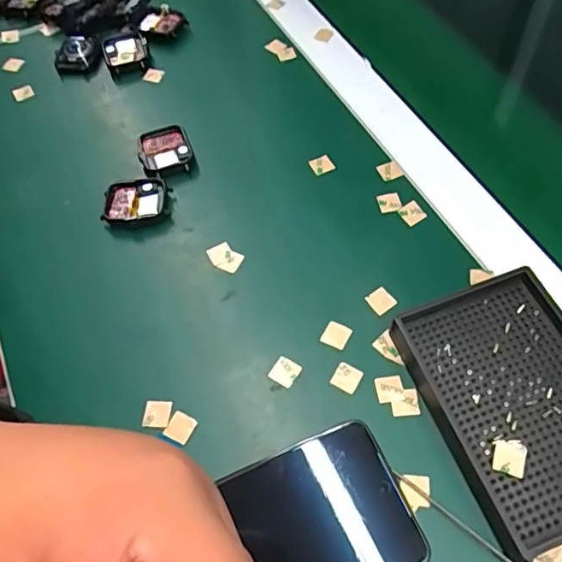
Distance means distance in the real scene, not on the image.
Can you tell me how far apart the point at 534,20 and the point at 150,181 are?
2.334 feet

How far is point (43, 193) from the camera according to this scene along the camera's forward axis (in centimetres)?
41.2

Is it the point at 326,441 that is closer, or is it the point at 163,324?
the point at 326,441

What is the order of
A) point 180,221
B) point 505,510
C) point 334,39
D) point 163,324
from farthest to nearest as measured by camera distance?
point 334,39 > point 180,221 > point 163,324 > point 505,510

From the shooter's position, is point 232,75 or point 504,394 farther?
point 232,75

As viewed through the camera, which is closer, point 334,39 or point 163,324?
point 163,324

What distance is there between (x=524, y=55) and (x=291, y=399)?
791mm

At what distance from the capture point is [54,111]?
46.8 centimetres

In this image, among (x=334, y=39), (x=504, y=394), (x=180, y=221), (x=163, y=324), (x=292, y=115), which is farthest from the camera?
(x=334, y=39)

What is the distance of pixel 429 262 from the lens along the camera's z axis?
35.2cm

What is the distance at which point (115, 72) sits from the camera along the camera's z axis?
0.478 metres

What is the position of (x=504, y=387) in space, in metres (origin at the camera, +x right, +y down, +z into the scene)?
(0.123, 0.058, 0.293)

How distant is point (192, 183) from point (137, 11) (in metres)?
0.207

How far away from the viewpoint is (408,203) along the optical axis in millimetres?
379

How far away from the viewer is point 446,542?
10.54 inches

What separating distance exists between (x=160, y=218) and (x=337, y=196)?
0.422 feet

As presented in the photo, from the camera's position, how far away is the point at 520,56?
85.8 cm

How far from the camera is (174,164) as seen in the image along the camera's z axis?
1.347 ft

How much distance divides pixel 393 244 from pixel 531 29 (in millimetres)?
659

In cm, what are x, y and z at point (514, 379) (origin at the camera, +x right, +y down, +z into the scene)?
(12.9, 5.4, 29.5)

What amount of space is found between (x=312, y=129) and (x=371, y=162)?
5.5 cm

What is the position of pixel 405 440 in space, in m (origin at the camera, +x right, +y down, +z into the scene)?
(0.069, 0.088, 0.296)

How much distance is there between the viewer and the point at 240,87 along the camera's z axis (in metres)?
0.464
